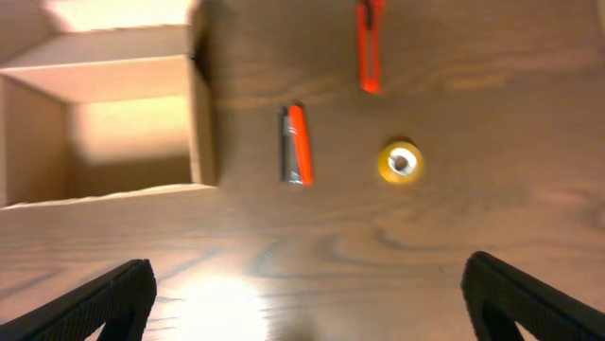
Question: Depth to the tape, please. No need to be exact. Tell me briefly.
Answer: 0.42 meters or so.

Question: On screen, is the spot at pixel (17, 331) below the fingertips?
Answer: Yes.

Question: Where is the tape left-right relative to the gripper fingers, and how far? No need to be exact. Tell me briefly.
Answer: Looks like 0.14 meters right.

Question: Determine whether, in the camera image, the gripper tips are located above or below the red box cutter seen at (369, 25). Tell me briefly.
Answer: In the camera image, the gripper tips are below the red box cutter seen at (369, 25).

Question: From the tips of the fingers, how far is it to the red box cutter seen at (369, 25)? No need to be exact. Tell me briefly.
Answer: About 0.43 meters from the red box cutter seen at (369, 25).

